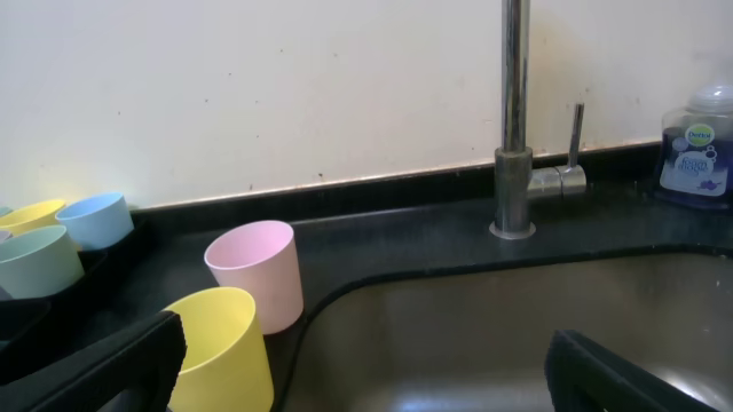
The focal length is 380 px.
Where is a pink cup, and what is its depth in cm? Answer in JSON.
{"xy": [257, 271], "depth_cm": 30.2}
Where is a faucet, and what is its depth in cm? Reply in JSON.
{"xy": [514, 126], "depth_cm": 35.6}
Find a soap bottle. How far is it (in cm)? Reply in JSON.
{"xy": [698, 149], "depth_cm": 37.6}
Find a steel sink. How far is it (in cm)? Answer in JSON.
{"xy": [515, 332], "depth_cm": 39.8}
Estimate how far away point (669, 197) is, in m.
0.41
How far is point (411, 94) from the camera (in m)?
0.45
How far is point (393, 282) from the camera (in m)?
0.38
